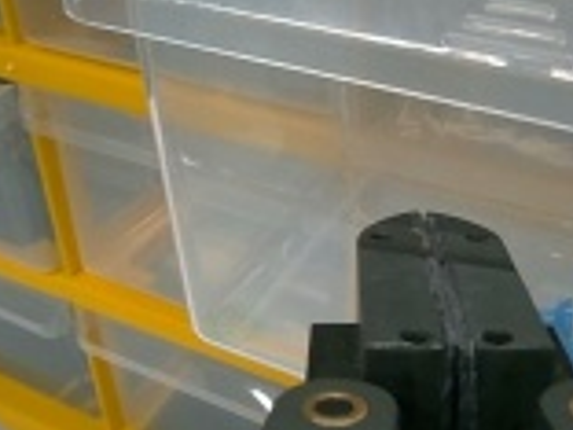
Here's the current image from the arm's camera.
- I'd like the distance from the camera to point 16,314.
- I'd estimate 336 mm.
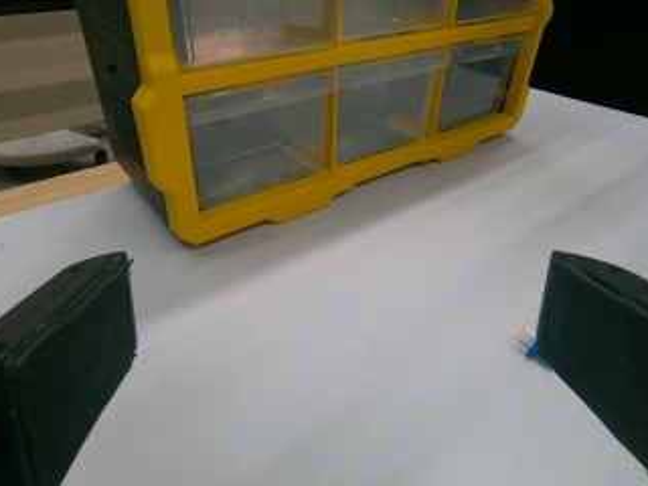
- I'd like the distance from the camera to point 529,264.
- I'd estimate 309 mm.
